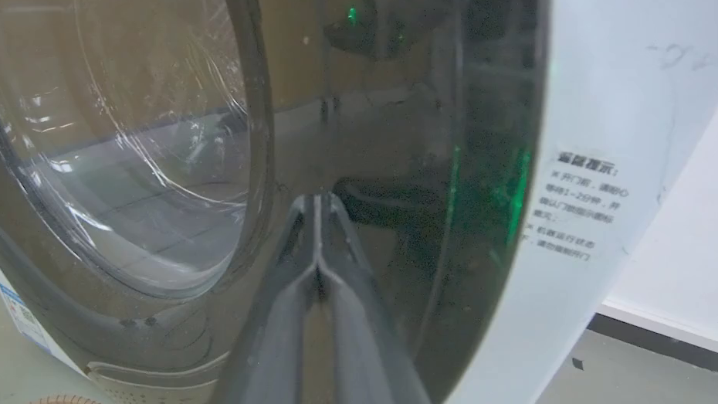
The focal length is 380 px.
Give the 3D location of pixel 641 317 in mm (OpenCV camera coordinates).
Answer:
(509, 209, 747)

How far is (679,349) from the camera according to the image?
0.757 m

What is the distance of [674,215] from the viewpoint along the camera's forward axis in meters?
0.658

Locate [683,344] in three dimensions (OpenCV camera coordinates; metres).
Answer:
(0.588, 0.258, 0.750)

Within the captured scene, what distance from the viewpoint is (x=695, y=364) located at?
76.0cm

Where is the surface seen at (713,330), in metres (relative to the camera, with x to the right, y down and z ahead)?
(0.624, 0.226, 0.727)

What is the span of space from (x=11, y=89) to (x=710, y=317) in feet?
3.421

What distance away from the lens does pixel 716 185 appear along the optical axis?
62.0 cm

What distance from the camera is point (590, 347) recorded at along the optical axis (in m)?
0.757

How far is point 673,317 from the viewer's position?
738mm

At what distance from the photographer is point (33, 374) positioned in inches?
19.63

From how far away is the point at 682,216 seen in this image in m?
0.655

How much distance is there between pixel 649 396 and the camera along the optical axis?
2.246ft
